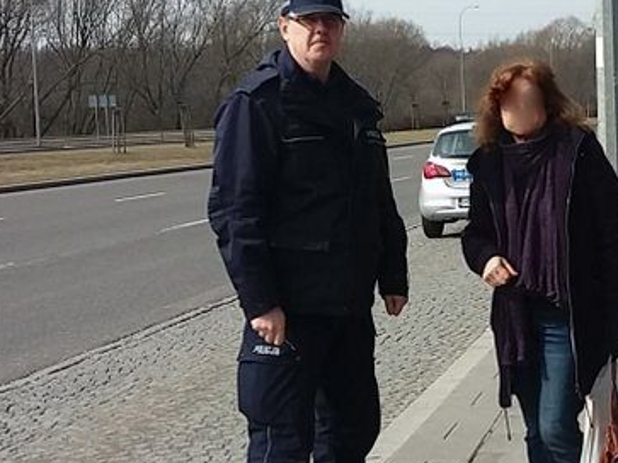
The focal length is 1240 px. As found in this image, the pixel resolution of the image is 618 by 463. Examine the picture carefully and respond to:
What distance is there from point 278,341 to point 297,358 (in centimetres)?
11

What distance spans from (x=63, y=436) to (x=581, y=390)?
3645 mm

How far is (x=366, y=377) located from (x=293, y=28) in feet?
3.95

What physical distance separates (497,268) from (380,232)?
1.39 feet

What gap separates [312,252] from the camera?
3.95m

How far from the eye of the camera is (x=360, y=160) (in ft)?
13.2

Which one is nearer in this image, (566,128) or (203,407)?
(566,128)

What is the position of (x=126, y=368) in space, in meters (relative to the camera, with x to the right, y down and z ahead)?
(-1.26, 0.95, 8.63)

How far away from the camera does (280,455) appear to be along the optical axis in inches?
155

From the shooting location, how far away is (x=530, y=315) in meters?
4.08

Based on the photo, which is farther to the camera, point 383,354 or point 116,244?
point 116,244

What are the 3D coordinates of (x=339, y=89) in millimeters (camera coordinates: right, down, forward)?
(100, -462, 4046)

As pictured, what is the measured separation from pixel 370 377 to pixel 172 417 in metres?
3.07

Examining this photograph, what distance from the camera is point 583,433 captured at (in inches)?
161

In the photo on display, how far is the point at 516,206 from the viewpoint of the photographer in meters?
4.07

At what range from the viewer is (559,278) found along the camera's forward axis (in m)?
3.95

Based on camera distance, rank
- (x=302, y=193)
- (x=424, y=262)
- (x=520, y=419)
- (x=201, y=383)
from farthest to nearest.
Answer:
(x=424, y=262)
(x=201, y=383)
(x=520, y=419)
(x=302, y=193)

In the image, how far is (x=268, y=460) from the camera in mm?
3948

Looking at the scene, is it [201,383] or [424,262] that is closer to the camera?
[201,383]

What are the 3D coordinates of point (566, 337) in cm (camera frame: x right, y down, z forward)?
(84, 35, 403)

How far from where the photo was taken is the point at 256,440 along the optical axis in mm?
3996

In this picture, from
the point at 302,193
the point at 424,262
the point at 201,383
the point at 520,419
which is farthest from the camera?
the point at 424,262

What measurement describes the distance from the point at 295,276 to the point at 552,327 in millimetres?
872
